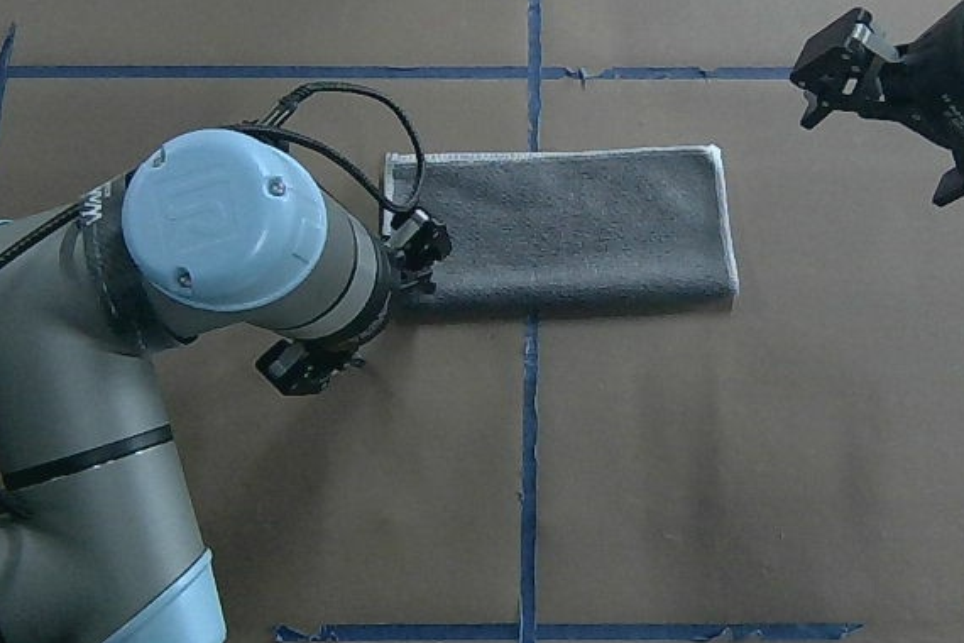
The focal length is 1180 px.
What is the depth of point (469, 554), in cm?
77.2
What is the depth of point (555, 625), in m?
0.759
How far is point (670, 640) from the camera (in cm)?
75.9
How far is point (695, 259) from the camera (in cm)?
82.9
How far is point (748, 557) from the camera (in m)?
0.772
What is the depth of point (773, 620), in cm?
76.0
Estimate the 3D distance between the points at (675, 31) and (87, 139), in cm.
44.8
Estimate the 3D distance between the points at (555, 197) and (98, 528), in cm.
41.9
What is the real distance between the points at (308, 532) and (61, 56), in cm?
40.7
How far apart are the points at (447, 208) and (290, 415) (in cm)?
17.9
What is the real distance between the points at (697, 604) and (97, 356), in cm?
42.2
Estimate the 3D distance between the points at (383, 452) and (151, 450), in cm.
27.4
